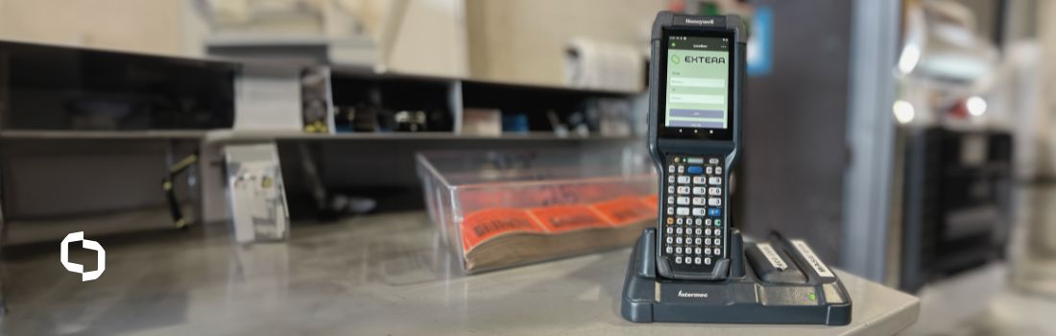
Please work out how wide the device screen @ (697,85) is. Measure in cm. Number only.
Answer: 5.4
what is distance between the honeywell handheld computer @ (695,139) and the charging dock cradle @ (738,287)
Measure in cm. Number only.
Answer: 12.0
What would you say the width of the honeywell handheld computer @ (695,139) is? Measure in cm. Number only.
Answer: 7.4
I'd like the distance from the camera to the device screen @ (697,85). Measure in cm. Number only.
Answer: 47.9
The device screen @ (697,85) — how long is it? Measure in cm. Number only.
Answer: 8.6
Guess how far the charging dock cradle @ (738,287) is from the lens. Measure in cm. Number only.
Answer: 45.4
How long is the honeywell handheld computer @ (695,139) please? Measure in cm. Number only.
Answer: 21.2
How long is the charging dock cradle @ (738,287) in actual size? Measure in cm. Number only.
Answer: 16.8
